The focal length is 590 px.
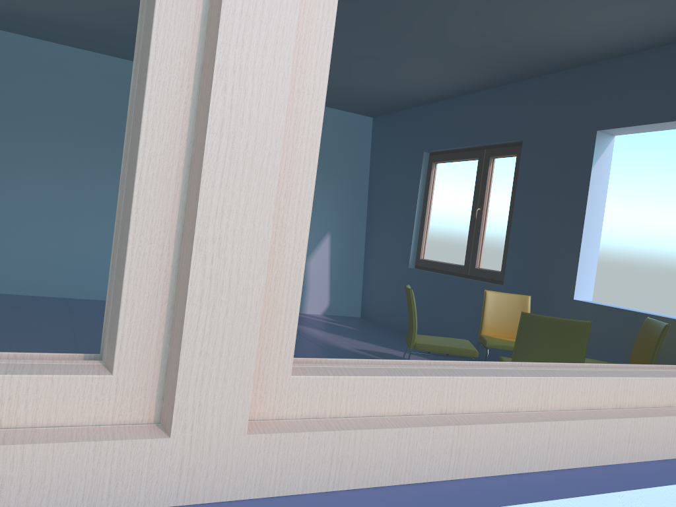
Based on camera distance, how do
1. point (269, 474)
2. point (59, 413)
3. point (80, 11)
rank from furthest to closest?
point (80, 11), point (269, 474), point (59, 413)

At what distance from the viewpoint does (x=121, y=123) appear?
6.03 metres

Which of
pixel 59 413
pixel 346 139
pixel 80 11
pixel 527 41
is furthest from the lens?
pixel 346 139

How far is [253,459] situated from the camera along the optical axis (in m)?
0.55

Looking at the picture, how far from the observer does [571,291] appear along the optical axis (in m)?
4.40

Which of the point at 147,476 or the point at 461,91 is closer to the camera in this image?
the point at 147,476

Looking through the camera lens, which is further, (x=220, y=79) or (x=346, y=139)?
(x=346, y=139)

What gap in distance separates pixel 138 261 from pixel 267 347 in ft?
0.49

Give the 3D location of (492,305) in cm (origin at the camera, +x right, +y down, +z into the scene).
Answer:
(115, 39, 437)

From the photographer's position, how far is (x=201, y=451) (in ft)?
1.73

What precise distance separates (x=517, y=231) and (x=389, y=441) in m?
4.60

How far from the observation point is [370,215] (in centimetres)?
723

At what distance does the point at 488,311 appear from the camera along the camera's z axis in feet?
14.3

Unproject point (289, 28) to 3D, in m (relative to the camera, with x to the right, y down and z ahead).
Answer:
(-0.04, -0.20, 0.53)

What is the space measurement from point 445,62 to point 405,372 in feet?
15.1

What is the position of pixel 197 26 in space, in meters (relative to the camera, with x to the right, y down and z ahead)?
(-0.12, -0.20, 0.52)

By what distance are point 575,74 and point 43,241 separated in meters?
5.06

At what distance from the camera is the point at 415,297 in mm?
6202

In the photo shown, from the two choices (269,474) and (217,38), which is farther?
(269,474)

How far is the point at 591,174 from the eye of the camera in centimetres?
435

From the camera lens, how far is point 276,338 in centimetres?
58

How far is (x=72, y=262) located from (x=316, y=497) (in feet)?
19.4

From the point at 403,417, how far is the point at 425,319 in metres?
5.45
